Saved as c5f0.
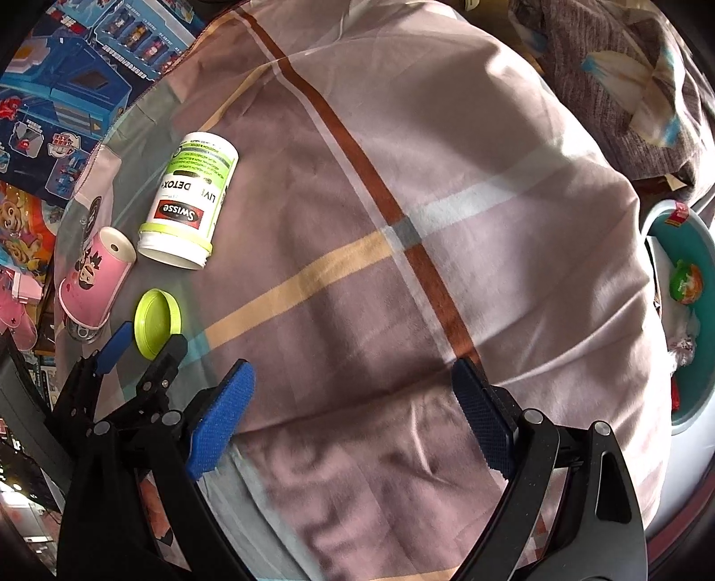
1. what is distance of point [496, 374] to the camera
Approx. 107 mm.
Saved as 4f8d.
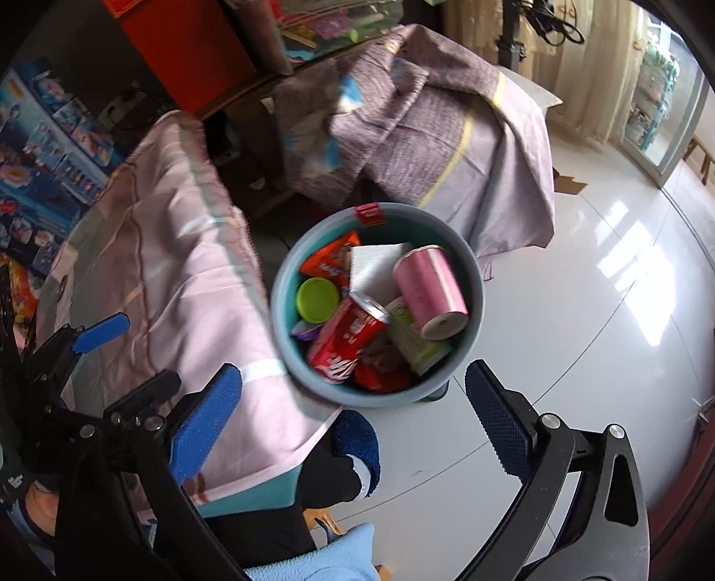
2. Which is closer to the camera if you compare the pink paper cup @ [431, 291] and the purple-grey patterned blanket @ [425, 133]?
The pink paper cup.
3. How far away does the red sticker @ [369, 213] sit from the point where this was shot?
Approx. 335 mm.
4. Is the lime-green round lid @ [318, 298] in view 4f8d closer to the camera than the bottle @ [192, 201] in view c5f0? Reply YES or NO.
NO.
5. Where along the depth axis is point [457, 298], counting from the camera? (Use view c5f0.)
Approx. 121 mm.
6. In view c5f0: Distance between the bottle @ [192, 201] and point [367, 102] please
Approx. 129 mm.
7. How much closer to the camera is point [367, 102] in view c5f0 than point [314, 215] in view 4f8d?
689 mm.
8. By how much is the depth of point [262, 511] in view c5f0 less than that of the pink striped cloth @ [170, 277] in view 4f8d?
154 mm.
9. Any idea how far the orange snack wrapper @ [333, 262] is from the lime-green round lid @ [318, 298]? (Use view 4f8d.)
Approx. 50 mm.
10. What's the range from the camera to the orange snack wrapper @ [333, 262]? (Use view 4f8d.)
Approx. 327 mm.
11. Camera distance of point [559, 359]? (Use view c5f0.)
Approx. 95 mm.
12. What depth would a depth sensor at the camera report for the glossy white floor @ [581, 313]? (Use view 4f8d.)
Approx. 595 mm.
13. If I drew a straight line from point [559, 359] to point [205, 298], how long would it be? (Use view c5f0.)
Approx. 212 mm.
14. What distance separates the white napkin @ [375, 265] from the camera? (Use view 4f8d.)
Approx. 318 mm.
